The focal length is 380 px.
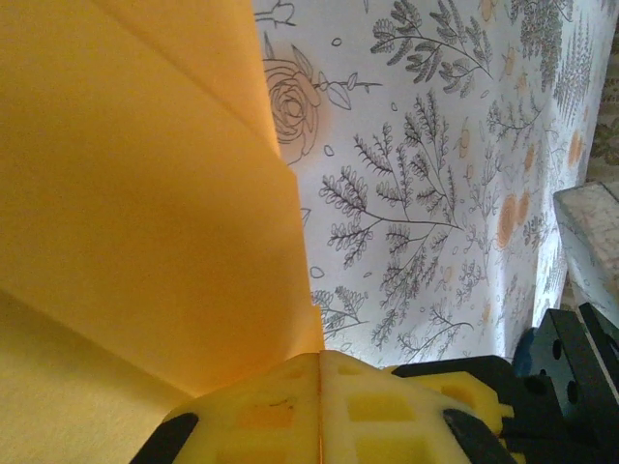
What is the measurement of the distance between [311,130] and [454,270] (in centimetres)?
13.5

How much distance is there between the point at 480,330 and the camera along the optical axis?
10.40 inches

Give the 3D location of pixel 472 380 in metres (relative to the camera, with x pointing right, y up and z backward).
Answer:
(0.050, -0.046, -0.116)

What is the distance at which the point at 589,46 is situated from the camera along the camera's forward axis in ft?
1.212

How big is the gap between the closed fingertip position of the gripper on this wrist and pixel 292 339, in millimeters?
15

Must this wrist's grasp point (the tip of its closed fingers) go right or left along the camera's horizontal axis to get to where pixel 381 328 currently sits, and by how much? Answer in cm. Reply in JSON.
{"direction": "right", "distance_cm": 2.6}

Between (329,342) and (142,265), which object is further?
(329,342)

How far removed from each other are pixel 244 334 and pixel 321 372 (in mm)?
24

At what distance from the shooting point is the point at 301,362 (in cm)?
8.3

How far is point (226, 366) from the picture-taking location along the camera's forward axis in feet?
0.298

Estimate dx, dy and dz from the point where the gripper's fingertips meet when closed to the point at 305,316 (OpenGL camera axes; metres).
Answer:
(-0.004, 0.010, -0.017)

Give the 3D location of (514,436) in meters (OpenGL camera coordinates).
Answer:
(0.055, -0.056, -0.102)

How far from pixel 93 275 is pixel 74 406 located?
0.99 inches

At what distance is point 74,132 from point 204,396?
0.051 meters

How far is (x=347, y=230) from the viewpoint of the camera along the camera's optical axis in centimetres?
12.5

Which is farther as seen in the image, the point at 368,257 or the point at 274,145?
the point at 368,257

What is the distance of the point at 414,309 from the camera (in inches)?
6.92

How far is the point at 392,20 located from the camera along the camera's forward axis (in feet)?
0.401

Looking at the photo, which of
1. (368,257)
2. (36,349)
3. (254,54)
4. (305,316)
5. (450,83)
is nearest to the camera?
(36,349)

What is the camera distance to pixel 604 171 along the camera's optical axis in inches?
21.22

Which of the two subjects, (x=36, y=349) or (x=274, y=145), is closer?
(x=36, y=349)

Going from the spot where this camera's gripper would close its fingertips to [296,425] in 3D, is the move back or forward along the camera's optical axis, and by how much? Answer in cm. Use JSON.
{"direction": "back", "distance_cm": 3.4}

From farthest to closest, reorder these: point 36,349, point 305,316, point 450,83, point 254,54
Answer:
1. point 450,83
2. point 305,316
3. point 254,54
4. point 36,349

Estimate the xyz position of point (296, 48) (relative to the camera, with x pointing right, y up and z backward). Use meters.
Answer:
(-0.004, 0.046, -0.095)

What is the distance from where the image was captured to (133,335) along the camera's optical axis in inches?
2.88

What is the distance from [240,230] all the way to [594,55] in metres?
0.479
